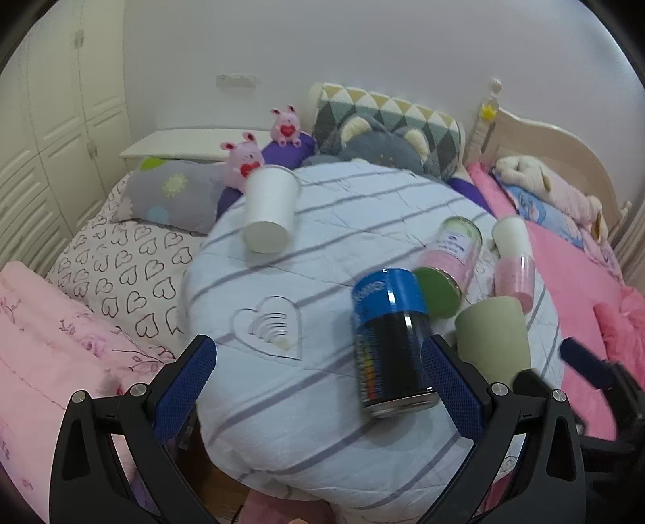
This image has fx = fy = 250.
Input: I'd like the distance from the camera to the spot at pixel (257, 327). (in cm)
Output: 21.8 centimeters
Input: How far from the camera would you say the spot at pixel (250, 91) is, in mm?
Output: 1072 millimeters
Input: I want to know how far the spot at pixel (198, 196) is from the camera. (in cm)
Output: 86.9 centimeters
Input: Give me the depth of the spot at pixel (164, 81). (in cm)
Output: 101.3 centimeters
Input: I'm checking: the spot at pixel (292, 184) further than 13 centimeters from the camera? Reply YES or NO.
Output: YES
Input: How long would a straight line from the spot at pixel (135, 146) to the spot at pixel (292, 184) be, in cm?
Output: 146.1 centimeters
